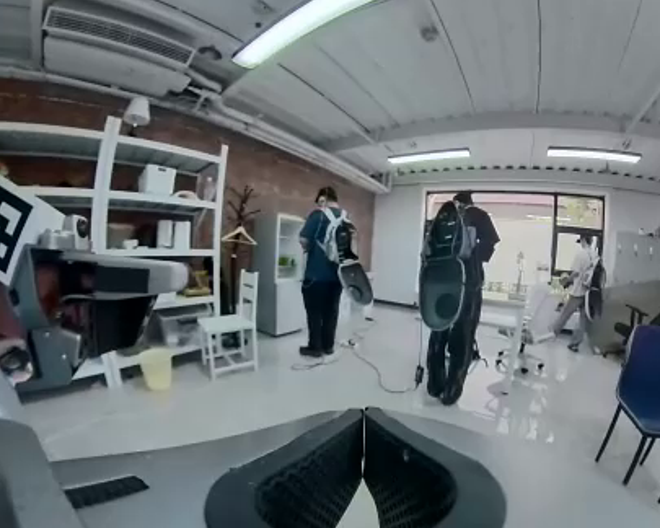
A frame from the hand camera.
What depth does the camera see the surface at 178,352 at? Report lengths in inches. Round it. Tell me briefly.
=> The depth of the surface at 178,352 is 76 inches.
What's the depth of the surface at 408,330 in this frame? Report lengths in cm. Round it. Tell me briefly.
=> The surface at 408,330 sits 338 centimeters from the camera.
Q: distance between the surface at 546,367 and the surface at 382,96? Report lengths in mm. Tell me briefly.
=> distance from the surface at 546,367 to the surface at 382,96 is roughly 3517 millimeters
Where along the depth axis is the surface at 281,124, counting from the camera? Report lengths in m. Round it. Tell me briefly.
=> Measured from the camera, the surface at 281,124 is 3.36 meters away.
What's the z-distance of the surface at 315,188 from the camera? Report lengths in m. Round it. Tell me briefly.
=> From the viewpoint of this photo, the surface at 315,188 is 3.96 meters away.
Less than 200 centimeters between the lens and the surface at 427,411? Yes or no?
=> yes
